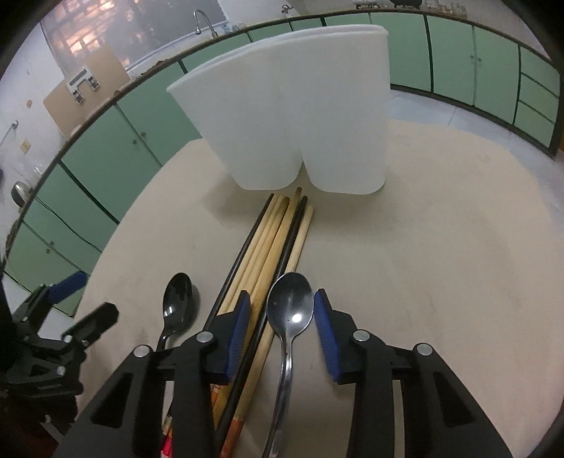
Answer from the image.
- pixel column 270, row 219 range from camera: 17.3 cm
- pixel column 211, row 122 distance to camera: 12.9 cm
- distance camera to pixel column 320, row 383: 9.9 cm
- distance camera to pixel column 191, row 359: 6.3 cm
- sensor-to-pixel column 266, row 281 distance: 14.3 cm
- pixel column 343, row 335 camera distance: 7.9 cm
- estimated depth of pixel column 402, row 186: 15.4 cm
